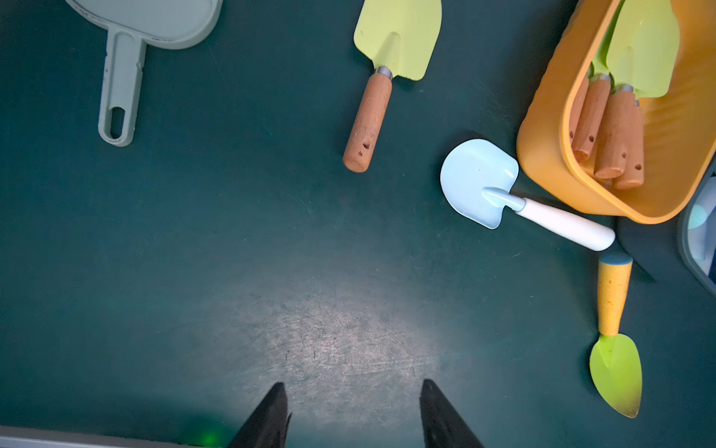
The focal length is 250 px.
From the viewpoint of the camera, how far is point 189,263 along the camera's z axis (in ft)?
0.74

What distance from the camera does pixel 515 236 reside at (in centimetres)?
28.1

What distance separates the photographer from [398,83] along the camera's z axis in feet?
0.79

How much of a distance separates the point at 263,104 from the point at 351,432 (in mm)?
323

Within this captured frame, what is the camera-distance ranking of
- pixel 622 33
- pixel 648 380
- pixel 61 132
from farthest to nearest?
1. pixel 648 380
2. pixel 622 33
3. pixel 61 132

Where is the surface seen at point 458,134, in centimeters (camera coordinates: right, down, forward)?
(10.7, -9.7, 25.6)

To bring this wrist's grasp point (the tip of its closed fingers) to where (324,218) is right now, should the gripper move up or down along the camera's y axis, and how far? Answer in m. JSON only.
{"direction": "up", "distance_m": 0.066}

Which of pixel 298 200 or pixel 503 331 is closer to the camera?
pixel 298 200

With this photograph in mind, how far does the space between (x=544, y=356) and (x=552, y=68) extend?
0.980 ft

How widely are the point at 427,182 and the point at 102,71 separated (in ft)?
0.95

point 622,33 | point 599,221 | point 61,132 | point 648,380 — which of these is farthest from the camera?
point 648,380

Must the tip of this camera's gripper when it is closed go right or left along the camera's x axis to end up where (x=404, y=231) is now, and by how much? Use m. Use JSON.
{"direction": "right", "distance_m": 0.052}

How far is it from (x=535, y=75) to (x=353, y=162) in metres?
0.22

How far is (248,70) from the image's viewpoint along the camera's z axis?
21.7cm

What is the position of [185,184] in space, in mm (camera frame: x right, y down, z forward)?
(-147, -43, 218)

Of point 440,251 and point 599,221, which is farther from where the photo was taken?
point 599,221

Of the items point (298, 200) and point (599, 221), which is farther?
point (599, 221)

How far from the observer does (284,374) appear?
0.830ft

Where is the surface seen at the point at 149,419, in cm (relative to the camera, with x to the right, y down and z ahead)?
(-19.4, 16.1, 23.6)

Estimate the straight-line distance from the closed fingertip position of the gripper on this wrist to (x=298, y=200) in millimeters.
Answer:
172

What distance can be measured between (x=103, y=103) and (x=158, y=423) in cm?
26.7

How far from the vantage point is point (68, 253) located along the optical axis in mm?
210

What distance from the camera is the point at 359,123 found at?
0.692ft

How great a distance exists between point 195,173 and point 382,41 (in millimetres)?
199

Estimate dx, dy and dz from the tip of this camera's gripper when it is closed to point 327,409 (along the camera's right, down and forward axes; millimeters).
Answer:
(-28, 121, 170)

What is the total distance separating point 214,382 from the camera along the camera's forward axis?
243 mm

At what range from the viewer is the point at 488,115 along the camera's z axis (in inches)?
10.19
